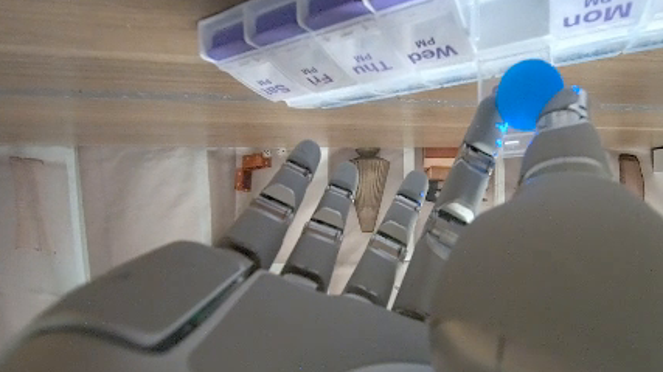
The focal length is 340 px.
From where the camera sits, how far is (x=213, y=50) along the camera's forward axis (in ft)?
0.619

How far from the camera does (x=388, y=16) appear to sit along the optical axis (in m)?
0.142

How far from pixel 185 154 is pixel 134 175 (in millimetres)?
81

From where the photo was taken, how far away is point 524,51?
145 mm

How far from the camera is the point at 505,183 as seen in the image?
58.9cm

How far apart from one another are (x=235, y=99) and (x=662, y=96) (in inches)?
15.80

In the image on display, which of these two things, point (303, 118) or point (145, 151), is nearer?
point (303, 118)

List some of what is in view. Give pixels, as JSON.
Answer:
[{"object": "blue capsule", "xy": [528, 90]}]

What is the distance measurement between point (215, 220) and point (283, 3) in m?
0.472

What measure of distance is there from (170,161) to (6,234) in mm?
241

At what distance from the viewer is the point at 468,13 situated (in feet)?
0.438

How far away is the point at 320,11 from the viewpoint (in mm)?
150

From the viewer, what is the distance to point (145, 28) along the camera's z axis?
0.205 m

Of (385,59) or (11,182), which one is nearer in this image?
(385,59)

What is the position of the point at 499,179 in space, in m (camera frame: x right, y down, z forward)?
(0.303, -0.012, 0.587)

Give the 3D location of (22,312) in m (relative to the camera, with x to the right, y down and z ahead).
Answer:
(-0.455, 0.180, 0.581)

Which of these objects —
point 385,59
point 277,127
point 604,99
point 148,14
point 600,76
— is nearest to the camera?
point 385,59

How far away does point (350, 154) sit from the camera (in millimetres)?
590
